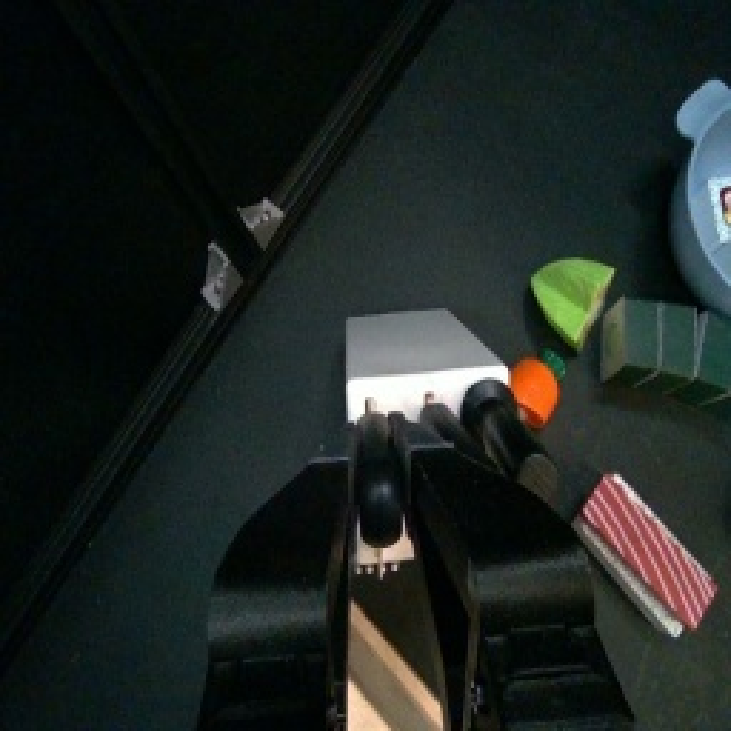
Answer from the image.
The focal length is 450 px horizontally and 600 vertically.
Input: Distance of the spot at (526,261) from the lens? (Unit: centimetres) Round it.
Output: 35 centimetres
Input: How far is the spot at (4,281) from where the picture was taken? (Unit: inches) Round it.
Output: 9 inches
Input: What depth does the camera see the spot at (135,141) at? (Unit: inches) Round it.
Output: 9 inches
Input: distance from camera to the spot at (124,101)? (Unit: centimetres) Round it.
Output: 21 centimetres
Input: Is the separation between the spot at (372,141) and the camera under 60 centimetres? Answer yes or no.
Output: Yes
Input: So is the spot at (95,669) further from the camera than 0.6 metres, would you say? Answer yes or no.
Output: No
